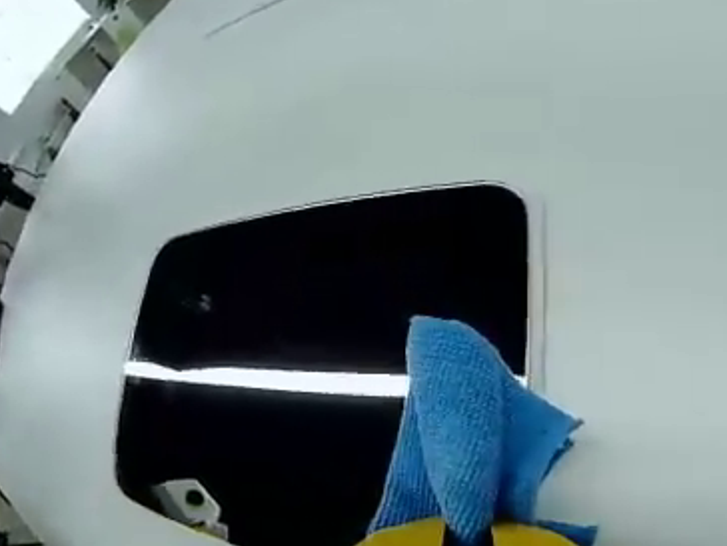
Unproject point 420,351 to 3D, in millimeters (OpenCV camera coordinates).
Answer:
(17, 23, 123)

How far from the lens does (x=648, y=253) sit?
5.17 inches

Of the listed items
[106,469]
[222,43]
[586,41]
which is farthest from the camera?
[222,43]

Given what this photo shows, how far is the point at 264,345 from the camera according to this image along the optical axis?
0.604 feet

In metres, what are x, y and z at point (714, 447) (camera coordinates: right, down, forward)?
(0.113, 0.055, 0.093)

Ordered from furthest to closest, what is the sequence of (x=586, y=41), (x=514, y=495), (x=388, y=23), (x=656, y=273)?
(x=388, y=23)
(x=586, y=41)
(x=656, y=273)
(x=514, y=495)

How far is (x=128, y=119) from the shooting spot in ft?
1.497

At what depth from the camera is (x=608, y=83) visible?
173 mm

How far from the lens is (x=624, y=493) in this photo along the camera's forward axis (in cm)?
10.1

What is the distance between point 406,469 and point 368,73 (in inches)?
9.16

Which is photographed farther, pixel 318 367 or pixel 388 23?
pixel 388 23

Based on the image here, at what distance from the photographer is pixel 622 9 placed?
19.6 centimetres

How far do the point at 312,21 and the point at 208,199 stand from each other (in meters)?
0.198

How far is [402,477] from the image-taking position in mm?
114

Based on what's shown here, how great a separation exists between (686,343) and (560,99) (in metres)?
0.132

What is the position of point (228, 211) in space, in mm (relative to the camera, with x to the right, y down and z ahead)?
(-83, -39, 247)

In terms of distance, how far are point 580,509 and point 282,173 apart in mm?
221

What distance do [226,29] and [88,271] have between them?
0.321 m

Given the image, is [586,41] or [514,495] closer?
[514,495]

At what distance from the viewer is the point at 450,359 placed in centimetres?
11.7

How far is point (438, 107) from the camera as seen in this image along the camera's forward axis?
0.210 m

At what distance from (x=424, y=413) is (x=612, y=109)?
16.5cm

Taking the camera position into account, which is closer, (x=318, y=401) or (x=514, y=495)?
(x=514, y=495)
